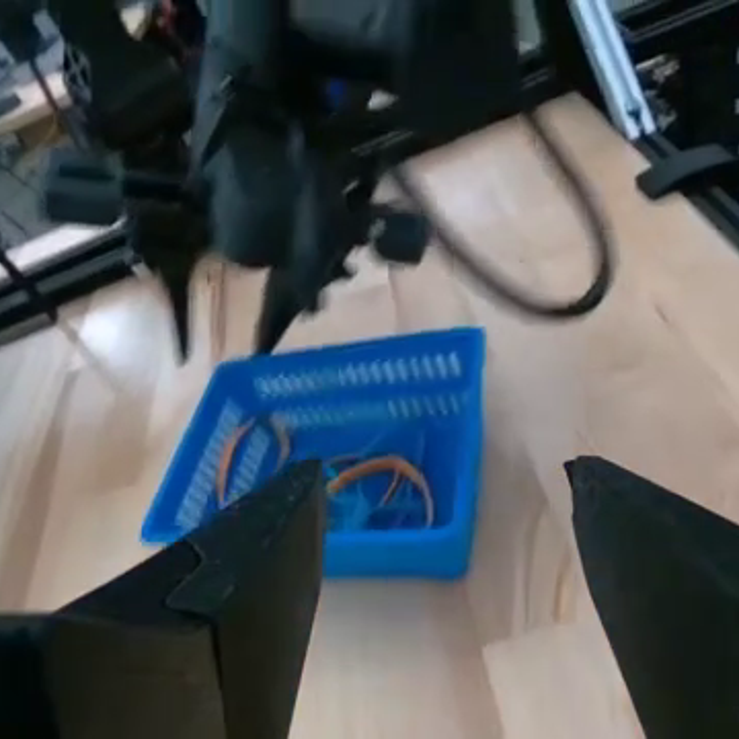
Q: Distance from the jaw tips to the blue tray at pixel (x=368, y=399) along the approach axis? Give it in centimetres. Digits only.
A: 23.2
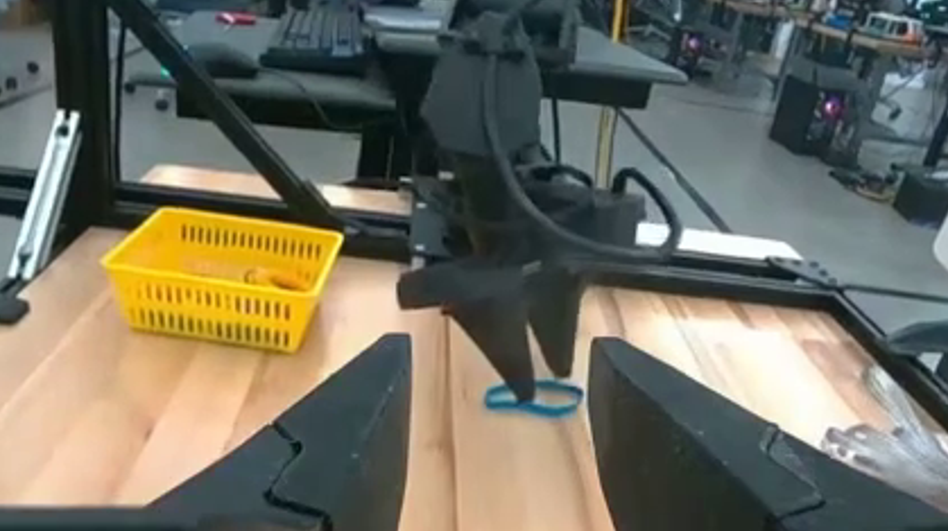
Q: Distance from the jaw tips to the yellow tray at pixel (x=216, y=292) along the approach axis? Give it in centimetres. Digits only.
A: 37.0
